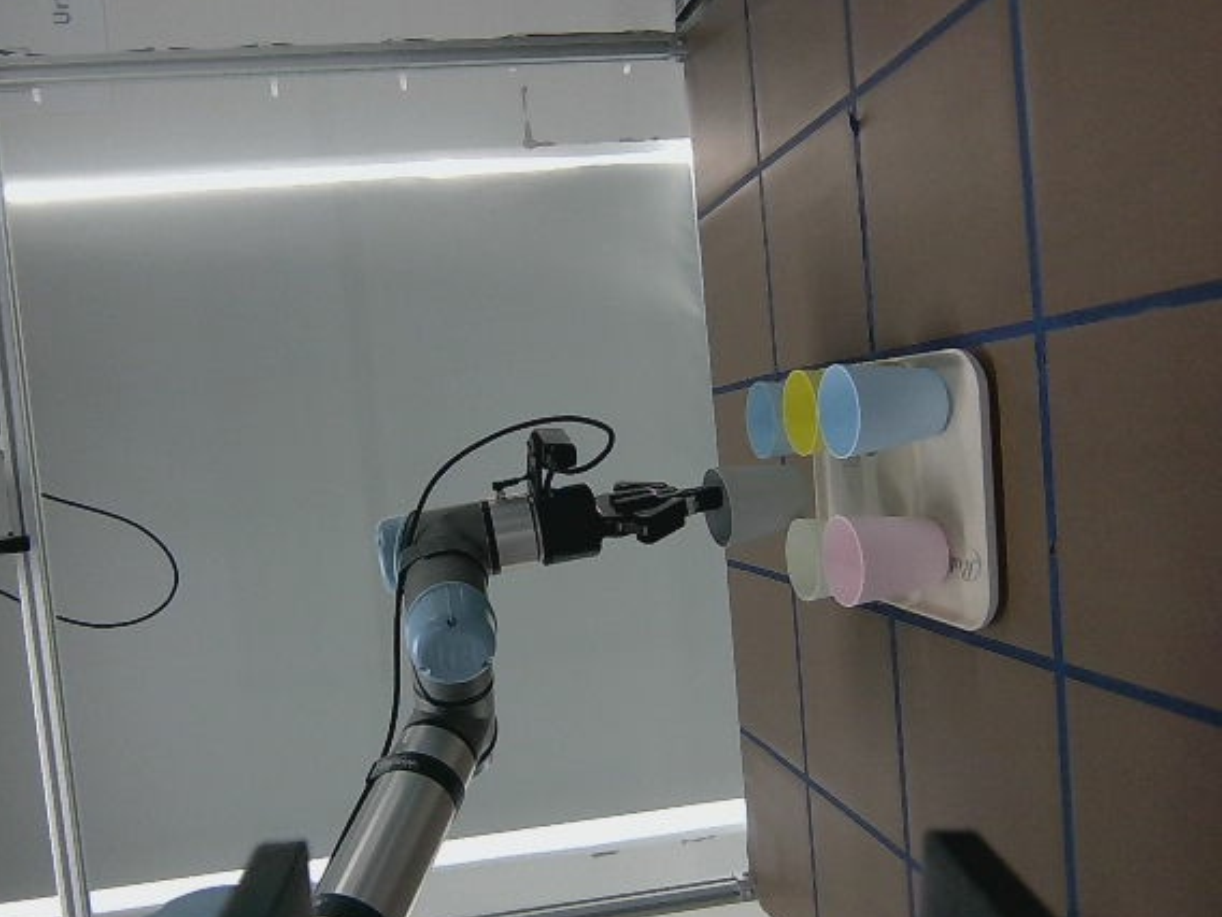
Q: 20 cm: is the blue cup at [874, 405] wider than that? Return a boolean.
A: False
Q: Need the blue cup at [874, 405]'s length. Answer in cm.
A: In the real world, the longest dimension of the blue cup at [874, 405] is about 10 cm.
